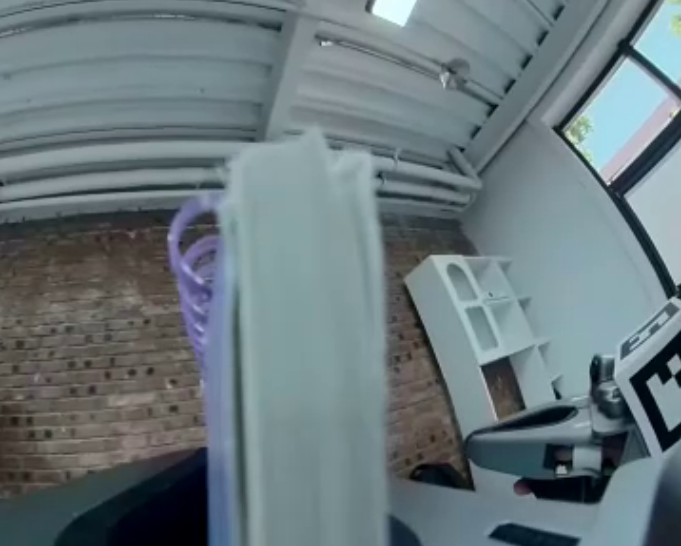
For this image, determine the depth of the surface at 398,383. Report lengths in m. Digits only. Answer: 1.585
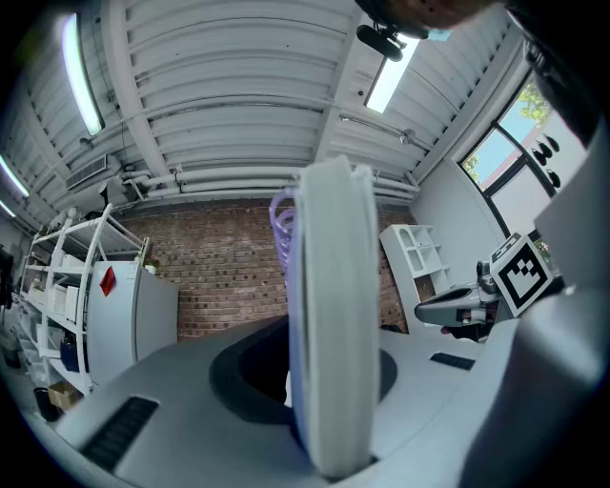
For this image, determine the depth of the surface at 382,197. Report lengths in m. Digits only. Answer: 2.075
